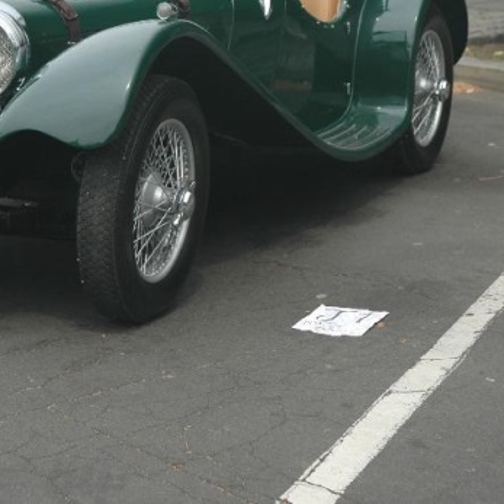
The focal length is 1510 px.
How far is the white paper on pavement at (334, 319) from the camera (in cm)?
523.4
